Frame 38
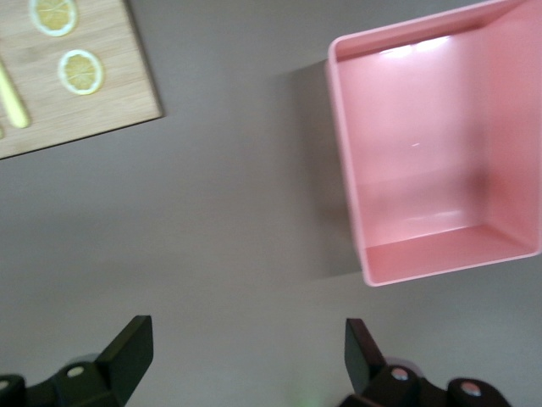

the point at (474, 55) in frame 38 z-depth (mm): 458
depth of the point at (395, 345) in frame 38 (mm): 596
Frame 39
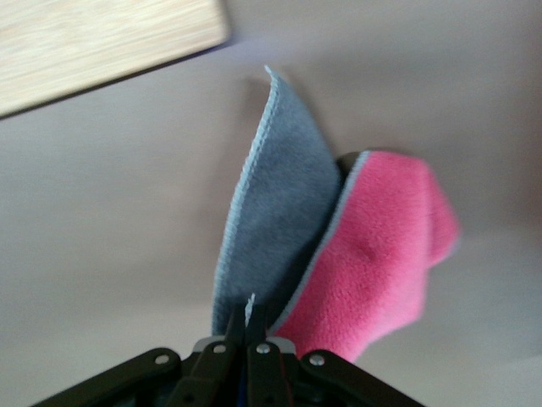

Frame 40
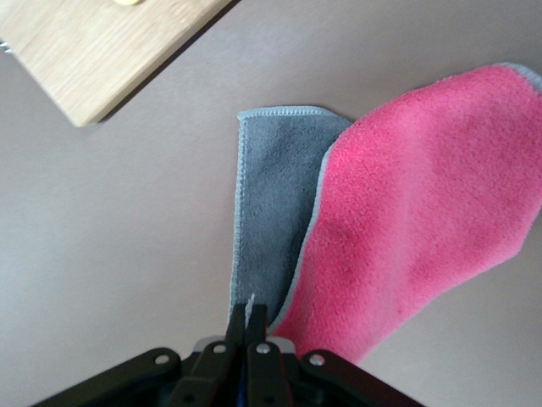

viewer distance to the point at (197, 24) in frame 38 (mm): 449
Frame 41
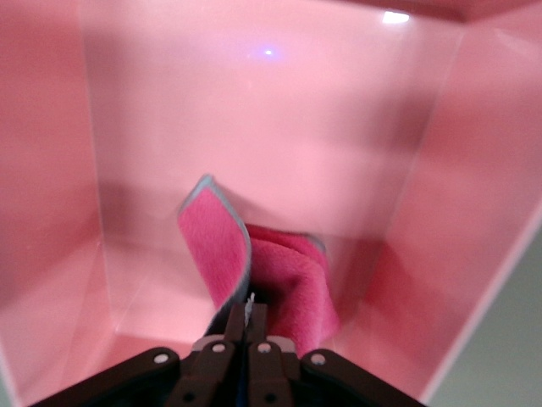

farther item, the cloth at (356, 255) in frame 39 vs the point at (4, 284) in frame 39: point at (4, 284) in frame 39
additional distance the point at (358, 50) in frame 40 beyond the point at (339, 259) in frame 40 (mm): 26
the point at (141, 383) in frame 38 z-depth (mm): 623
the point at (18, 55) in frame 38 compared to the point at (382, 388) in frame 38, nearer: point at (382, 388) in frame 38
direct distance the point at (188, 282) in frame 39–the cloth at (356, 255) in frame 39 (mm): 130
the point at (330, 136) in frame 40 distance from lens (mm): 193
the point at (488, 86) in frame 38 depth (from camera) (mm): 467
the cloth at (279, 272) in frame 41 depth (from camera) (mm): 226
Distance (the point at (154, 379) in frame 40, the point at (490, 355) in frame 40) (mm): 258
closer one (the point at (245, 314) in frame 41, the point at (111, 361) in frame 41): point at (245, 314) in frame 41
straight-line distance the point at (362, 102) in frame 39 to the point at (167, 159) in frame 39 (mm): 124
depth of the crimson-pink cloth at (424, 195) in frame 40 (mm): 172
